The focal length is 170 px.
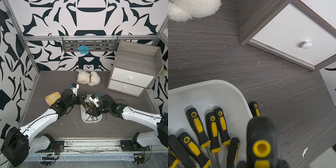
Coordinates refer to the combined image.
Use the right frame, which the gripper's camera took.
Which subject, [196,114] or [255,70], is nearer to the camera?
[196,114]

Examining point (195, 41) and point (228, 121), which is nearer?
point (228, 121)

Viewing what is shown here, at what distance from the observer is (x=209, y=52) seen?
0.354 m

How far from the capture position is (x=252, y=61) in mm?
431

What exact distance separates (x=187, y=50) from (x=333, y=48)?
41.7cm

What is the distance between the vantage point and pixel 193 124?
261mm

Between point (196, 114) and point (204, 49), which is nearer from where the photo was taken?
point (196, 114)

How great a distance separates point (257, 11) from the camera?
1.274ft

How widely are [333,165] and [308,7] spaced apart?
1.023 feet

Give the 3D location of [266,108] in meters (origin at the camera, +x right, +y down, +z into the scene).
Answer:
(0.036, 0.055, 0.402)

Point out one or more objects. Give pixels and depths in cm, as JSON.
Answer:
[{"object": "file", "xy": [262, 165], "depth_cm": 7.7}, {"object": "storage box", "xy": [171, 111], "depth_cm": 25.7}]

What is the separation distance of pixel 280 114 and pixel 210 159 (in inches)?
8.55

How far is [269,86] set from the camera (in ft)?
1.433

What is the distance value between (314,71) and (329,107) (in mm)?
139

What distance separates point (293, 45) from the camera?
467mm

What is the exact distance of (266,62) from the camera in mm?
467

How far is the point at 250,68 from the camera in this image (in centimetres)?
41.7

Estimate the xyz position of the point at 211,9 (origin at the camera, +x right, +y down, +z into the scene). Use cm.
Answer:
(-7.9, -13.9, 32.8)
